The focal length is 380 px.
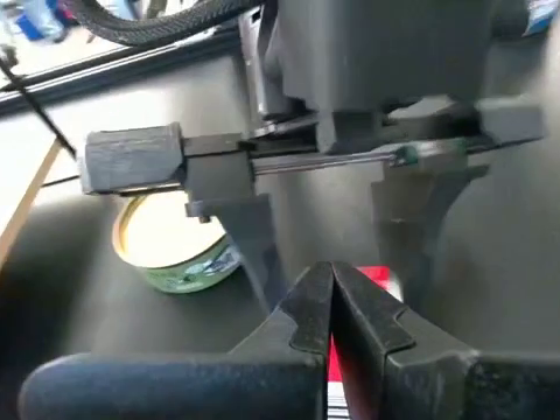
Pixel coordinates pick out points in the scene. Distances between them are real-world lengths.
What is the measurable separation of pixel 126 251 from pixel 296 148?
13.9cm

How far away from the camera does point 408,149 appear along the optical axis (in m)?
0.152

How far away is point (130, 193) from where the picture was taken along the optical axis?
0.136 metres

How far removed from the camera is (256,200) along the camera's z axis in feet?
0.458

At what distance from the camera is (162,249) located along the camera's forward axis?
226 millimetres

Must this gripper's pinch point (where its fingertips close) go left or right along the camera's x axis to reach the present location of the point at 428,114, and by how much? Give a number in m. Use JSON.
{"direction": "right", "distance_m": 0.051}

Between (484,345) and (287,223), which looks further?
(287,223)

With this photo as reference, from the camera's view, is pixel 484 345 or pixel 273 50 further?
pixel 484 345

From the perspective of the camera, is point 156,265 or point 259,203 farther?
point 156,265

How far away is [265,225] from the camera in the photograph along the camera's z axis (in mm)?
144

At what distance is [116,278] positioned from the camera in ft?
0.861

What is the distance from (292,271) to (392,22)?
0.163 metres

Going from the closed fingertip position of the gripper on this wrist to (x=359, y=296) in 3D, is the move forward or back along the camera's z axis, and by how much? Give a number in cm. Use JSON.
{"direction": "back", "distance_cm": 3.0}

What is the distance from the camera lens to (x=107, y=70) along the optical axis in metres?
0.493

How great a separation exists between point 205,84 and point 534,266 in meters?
0.361

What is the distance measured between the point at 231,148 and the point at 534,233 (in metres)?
0.174

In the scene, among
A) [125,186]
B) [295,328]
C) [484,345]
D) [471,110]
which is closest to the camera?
[295,328]

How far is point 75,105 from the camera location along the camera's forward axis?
18.80 inches

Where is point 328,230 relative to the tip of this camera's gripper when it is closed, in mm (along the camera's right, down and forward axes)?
(16, -7, 133)

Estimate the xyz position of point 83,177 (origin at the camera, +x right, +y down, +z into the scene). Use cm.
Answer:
(-6.3, -1.0, 12.4)

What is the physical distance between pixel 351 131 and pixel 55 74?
55.3 centimetres

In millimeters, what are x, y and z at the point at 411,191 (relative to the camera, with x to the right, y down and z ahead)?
(56, -8, 160)

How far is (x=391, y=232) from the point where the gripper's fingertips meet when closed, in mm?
72

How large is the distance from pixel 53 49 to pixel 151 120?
3.442 meters

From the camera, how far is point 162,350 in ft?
0.707

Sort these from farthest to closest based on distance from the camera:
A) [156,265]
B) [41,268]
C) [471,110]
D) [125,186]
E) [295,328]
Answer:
1. [41,268]
2. [156,265]
3. [471,110]
4. [125,186]
5. [295,328]

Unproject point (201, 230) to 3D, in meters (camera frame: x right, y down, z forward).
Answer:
(-0.046, 0.012, 0.227)
